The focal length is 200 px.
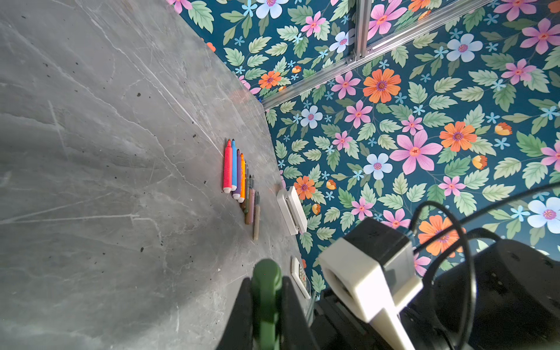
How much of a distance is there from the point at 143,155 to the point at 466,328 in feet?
1.08

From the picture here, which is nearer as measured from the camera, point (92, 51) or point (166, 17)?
point (92, 51)

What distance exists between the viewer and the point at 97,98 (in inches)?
8.10

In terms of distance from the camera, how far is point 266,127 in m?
0.75

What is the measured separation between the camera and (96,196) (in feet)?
0.59

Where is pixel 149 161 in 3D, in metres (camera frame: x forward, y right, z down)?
(0.243, -0.147, -0.019)

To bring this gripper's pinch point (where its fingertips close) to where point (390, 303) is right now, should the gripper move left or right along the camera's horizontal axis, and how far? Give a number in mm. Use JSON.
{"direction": "right", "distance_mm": 70}

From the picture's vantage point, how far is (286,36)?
22.67 inches

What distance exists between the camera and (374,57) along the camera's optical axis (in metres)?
0.71

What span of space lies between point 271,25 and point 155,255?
577mm

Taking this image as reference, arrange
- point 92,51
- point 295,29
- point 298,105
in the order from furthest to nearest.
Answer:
point 298,105
point 295,29
point 92,51

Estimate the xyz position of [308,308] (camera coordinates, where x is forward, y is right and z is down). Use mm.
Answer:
(606, 123, 380)

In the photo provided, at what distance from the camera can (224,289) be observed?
11.78 inches

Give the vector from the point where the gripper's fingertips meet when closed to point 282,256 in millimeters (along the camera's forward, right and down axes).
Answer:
(447, 38, 154)

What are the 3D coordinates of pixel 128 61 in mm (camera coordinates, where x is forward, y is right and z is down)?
(255, -183, -143)

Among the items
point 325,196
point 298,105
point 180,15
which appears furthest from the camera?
point 298,105

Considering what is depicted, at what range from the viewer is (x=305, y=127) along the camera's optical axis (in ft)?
2.61

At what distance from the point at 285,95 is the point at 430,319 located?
0.78 m

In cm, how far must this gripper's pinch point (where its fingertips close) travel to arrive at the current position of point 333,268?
4.3

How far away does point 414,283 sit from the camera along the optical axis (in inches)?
4.62

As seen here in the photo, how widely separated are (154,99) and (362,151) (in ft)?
2.18

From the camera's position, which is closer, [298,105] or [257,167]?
[257,167]

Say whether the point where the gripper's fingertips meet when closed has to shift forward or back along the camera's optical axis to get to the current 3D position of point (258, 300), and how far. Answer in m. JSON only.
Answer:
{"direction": "back", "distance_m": 0.020}

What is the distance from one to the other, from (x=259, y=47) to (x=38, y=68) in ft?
1.72

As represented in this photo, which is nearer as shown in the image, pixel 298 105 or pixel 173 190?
pixel 173 190

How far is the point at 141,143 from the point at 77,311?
0.532 ft

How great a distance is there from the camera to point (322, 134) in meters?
0.77
